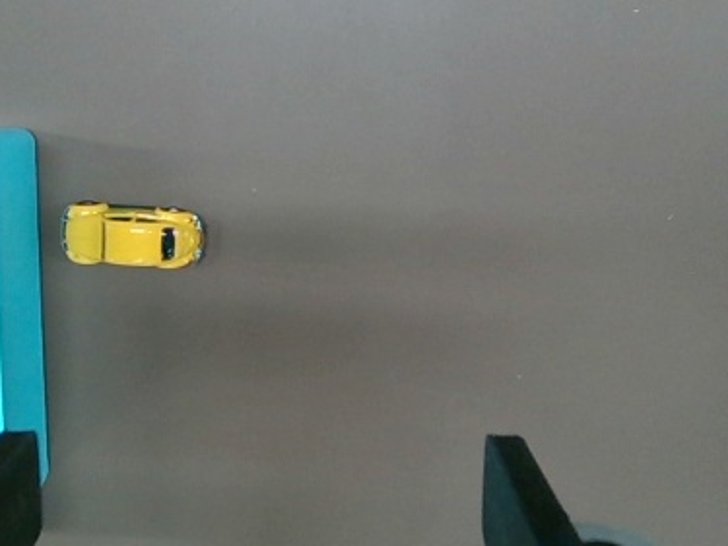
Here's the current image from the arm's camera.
If I flick the yellow beetle car sideways toward whichever left-or-right border of the image is farthest, does it go right or left? right
Suppose the yellow beetle car gets flicked horizontally so it crosses the whole picture before leaving. Does it go right or left? right
